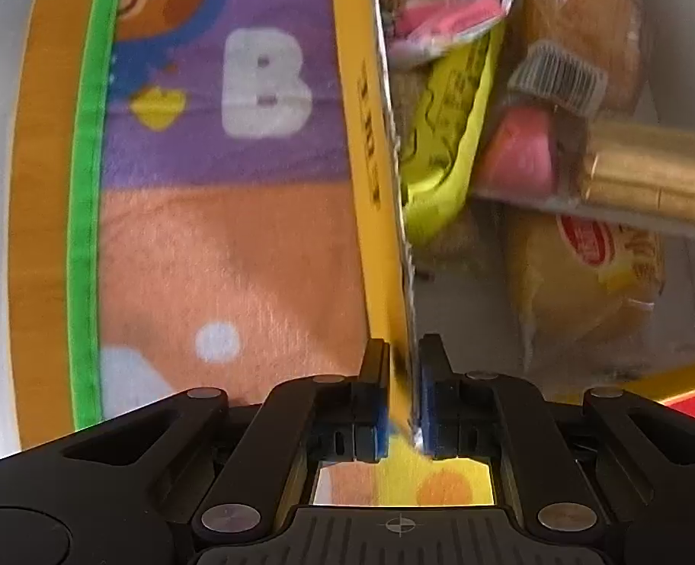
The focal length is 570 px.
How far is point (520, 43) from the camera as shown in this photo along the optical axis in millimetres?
176

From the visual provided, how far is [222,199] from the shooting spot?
21.2 cm

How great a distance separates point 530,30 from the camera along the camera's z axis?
17.4 centimetres

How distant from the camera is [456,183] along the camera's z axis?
0.165 m

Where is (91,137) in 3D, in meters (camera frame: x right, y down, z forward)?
(-0.103, -0.055, 0.207)

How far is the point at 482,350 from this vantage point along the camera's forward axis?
0.603 ft

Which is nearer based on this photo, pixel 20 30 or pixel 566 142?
pixel 566 142

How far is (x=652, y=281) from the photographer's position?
17.1 centimetres

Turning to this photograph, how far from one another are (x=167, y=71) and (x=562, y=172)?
157 mm

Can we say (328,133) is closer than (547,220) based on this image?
No

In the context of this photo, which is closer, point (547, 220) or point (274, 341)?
point (547, 220)

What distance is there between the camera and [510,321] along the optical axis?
18.3 cm

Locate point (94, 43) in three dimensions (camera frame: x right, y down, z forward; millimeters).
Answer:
(-110, -97, 210)

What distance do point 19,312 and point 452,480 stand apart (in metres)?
0.183

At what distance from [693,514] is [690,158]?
0.134m

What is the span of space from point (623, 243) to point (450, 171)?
0.063m

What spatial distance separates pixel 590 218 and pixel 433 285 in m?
0.056

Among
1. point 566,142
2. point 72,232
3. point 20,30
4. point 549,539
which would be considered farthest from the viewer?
point 20,30

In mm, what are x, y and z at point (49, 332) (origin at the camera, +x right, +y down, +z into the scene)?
(-117, 22, 203)

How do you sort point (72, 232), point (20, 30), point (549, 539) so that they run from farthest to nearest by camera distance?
point (20, 30), point (72, 232), point (549, 539)

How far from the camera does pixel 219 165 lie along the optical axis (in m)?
0.212

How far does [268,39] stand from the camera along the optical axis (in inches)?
8.58

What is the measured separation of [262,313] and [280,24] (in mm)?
118
